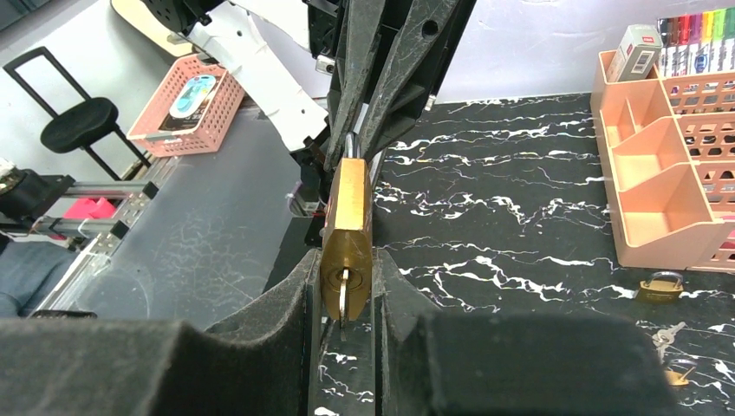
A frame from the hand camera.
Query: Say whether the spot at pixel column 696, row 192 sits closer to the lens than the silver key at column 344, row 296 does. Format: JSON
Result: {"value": false}
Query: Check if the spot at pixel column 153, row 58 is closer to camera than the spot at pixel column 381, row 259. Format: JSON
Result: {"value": false}
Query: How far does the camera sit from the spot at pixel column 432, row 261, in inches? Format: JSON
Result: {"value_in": 20.5}
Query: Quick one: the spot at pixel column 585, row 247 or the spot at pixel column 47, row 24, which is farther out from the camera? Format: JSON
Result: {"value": "spot at pixel column 47, row 24"}
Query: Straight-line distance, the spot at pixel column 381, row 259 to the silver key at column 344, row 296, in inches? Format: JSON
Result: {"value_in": 0.8}
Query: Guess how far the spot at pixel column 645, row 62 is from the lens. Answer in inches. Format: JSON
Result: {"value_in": 19.7}
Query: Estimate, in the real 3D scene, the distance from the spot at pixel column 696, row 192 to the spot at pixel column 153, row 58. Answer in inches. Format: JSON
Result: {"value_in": 108.8}
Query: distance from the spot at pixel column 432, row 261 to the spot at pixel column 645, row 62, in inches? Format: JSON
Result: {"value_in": 15.4}
